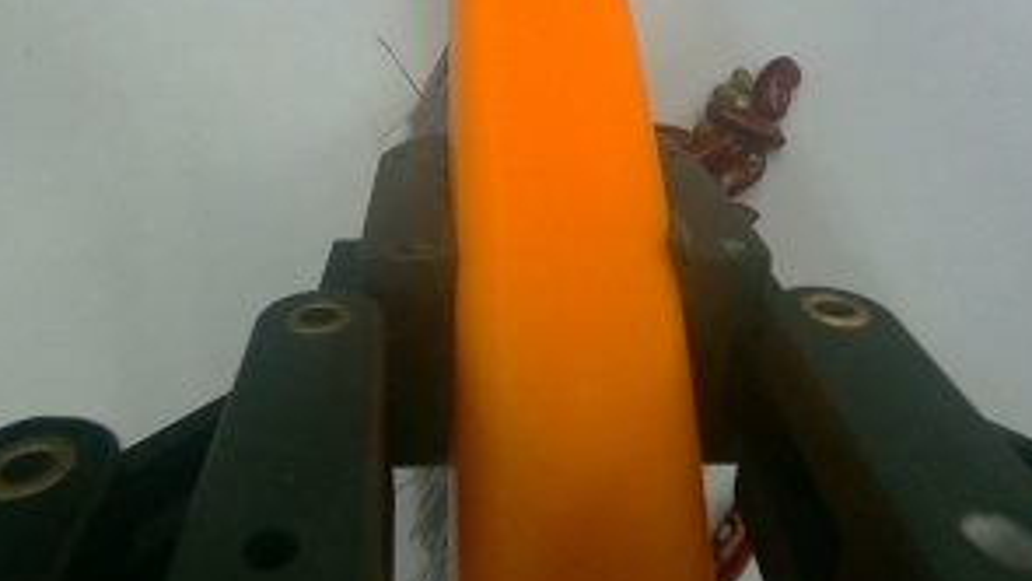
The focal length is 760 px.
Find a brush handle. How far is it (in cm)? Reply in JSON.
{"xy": [582, 516], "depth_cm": 6.5}
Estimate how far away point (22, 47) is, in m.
0.191
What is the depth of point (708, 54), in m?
0.165
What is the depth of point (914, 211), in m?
0.143
